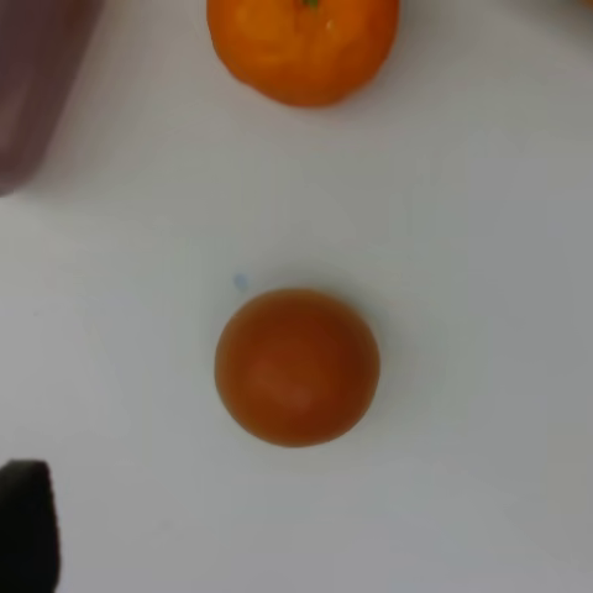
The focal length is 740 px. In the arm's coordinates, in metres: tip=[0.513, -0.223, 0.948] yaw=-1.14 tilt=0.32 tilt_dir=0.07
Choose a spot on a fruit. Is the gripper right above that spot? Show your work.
Fruit: pixel (295, 366)
Going straight down, the gripper lands at: (271, 343)
Gap right in the picture ~ 0.008 m
Gap up in the picture ~ -0.008 m
Picture right, in the arm's axes = (cos(yaw), sin(yaw)) = (cos(-1.14), sin(-1.14)) = (0.418, -0.909)
Picture up, in the arm's axes = (-sin(yaw), cos(yaw)) = (0.909, 0.418)
Move = gap right * picture right + gap up * picture up = 0.008 * (0.418, -0.909) + (-0.008) * (0.909, 0.418) = (-0.004, -0.011) m
Goal = tip + move = (0.513, -0.223) + (-0.004, -0.011) = (0.509, -0.234) m
Length of the move = sqrt((-0.004)**2 + (-0.011)**2) = 0.012 m
Lined up (within 0.02 m)? 0.012 < 0.02, so yes
